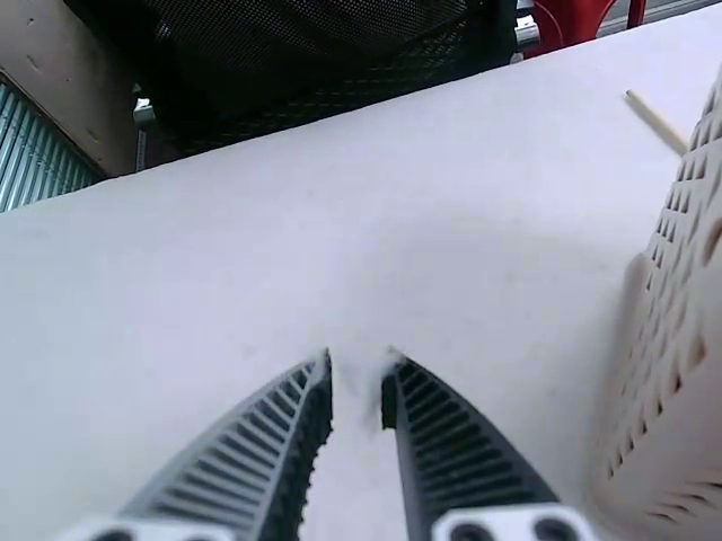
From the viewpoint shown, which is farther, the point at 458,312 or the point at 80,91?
the point at 80,91

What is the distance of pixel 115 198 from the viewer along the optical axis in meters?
0.384

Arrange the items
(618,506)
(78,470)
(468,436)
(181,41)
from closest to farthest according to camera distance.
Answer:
1. (468,436)
2. (618,506)
3. (78,470)
4. (181,41)

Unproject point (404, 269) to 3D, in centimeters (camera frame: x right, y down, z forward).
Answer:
(2.5, -0.1, 29.6)

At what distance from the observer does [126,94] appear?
1.357 metres

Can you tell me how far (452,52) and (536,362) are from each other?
0.483 metres

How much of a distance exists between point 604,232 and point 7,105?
1.072 m

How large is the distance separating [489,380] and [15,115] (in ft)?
3.507

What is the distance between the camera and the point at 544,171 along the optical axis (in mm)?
320

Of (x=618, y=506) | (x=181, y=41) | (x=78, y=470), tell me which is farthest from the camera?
(x=181, y=41)

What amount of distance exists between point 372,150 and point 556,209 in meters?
0.133

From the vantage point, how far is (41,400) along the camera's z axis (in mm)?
288

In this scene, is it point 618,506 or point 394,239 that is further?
point 394,239

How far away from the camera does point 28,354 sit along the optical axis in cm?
31.0

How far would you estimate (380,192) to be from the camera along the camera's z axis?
0.337m

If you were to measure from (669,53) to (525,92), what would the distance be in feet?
0.345

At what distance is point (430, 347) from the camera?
26.3cm

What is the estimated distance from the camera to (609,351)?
0.244m

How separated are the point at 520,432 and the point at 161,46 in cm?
54.6

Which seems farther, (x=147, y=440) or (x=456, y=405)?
(x=147, y=440)

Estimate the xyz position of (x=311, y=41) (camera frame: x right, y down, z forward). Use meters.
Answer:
(-0.055, -0.252, 0.558)

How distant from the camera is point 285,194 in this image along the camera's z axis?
0.353 metres

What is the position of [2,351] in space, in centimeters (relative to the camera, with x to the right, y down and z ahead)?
(-22.3, 4.9, 31.5)
